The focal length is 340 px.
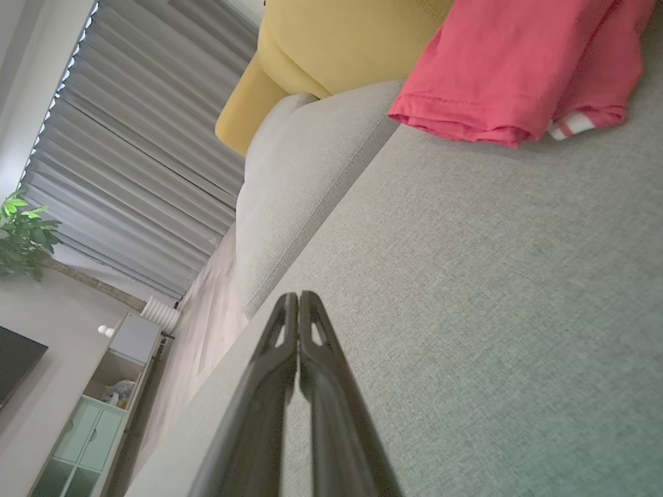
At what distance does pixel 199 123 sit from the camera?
128.16 inches

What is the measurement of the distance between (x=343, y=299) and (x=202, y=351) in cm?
196.0

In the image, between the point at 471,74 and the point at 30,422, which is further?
the point at 30,422

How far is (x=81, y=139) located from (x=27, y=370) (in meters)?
2.18

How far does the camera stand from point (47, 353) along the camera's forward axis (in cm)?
230.4

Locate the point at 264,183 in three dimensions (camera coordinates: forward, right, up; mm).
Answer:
(976, -191, 184)

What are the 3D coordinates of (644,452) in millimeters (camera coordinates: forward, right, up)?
(108, 99, -64)

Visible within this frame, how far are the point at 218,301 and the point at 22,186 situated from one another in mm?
2633

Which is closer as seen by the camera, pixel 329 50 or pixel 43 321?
pixel 329 50

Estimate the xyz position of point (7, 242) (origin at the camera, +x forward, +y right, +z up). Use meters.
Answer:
(2.511, -2.665, 0.063)

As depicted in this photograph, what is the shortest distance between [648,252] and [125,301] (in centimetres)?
369.0

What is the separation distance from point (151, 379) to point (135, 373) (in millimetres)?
291

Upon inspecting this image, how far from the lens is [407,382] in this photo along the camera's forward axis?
0.600 feet

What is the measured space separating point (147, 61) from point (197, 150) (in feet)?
2.78

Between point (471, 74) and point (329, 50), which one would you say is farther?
point (329, 50)

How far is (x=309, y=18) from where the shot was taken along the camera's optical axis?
805 millimetres

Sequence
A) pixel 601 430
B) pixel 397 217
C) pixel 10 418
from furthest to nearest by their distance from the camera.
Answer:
1. pixel 10 418
2. pixel 397 217
3. pixel 601 430

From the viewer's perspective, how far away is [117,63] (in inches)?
115.86

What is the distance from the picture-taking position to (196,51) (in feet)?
9.98

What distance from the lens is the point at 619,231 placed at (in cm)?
14.9

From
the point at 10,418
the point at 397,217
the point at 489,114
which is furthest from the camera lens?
the point at 10,418

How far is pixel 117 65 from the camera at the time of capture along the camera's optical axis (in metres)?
2.95

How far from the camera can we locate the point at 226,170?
11.352 feet
